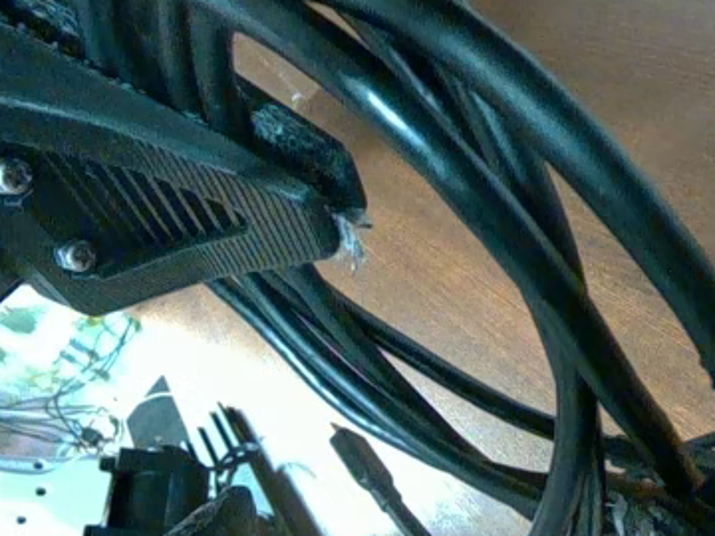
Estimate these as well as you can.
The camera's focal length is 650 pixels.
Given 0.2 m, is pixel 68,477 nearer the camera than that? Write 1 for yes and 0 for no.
0
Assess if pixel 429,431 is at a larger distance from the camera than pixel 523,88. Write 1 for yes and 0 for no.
1
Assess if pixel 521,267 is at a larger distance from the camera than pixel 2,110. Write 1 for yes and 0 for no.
0
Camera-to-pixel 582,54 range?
0.623 m
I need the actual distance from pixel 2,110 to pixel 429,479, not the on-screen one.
0.428 m
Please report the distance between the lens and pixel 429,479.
0.481 m
